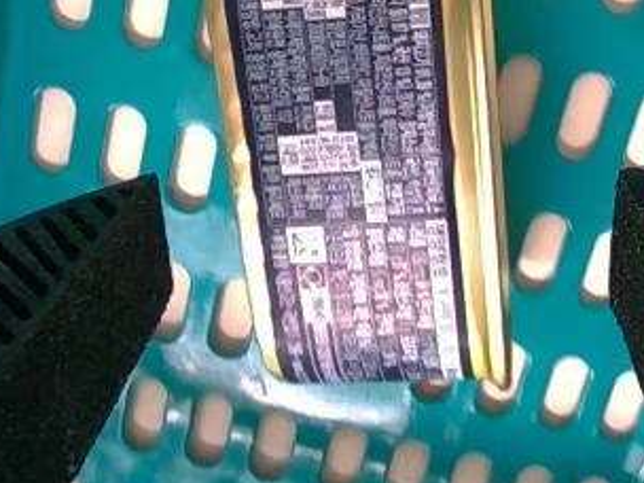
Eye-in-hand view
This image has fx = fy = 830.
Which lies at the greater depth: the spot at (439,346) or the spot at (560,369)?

The spot at (560,369)

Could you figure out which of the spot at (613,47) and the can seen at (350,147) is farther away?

The spot at (613,47)

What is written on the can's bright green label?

The can's label isn't bright green; it is dark with small pale print.

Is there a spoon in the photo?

No

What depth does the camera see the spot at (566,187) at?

205 millimeters

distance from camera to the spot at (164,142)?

215 millimeters

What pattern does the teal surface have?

Rows of rounded, elongated holes

